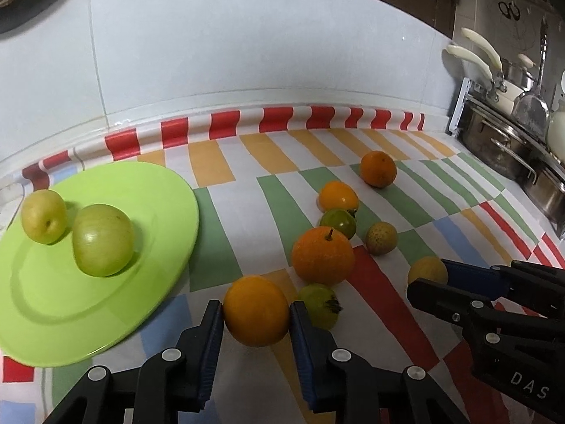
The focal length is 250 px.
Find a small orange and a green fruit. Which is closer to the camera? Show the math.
Small orange: pixel (256, 311), depth ~ 10.8 cm
Green fruit: pixel (320, 304), depth ~ 13.0 cm
Compare the depths: 10.8 < 13.0
Closer to the camera: small orange
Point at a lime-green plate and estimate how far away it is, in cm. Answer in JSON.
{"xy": [52, 305], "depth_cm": 13.8}
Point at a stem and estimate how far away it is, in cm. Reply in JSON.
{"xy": [330, 235], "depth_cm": 14.9}
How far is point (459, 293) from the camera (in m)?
0.098
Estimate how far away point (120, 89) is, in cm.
24.1
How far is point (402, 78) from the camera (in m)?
0.348
